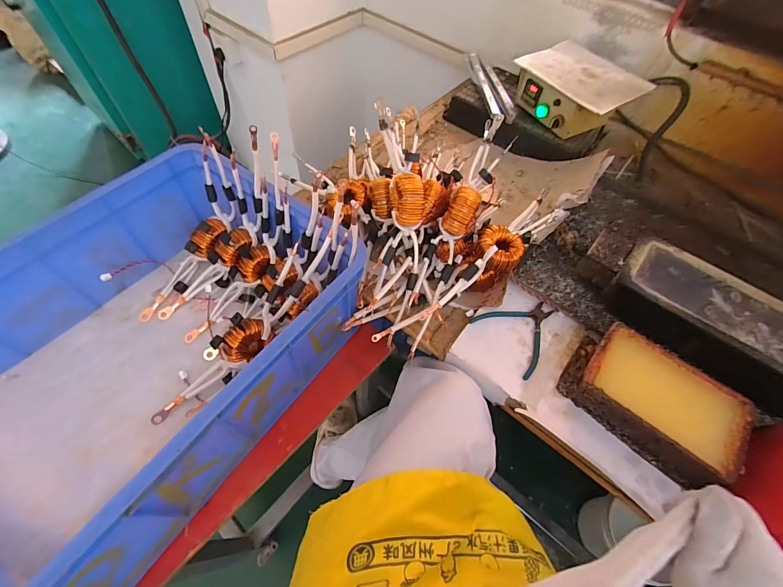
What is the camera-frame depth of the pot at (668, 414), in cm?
52.1
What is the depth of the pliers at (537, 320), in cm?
61.4
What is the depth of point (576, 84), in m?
0.813
